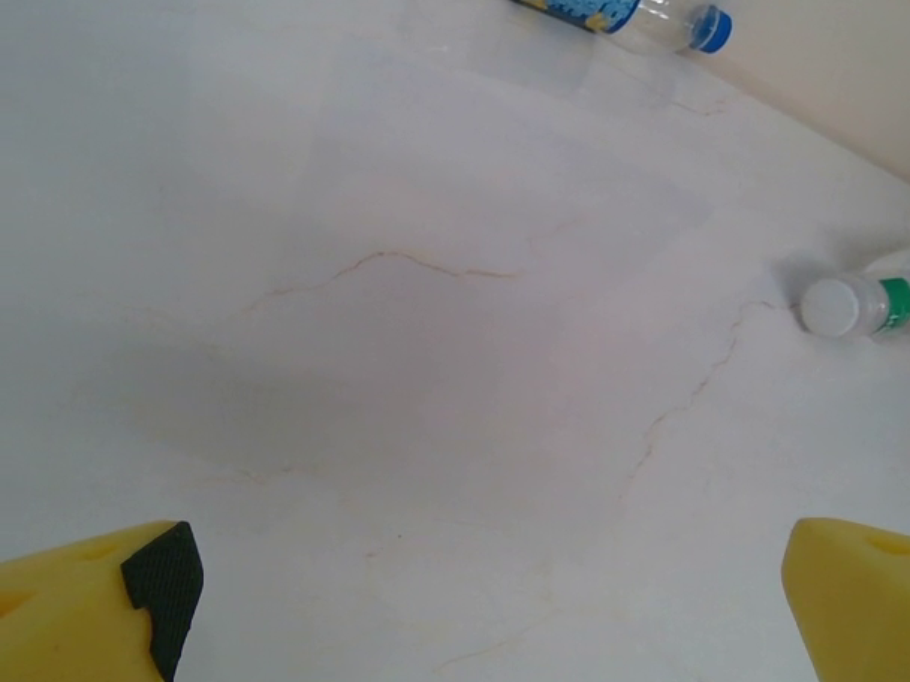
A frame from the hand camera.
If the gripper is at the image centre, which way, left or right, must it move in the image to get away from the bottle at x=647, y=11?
left
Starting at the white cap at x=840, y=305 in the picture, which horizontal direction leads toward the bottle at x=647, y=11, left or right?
left
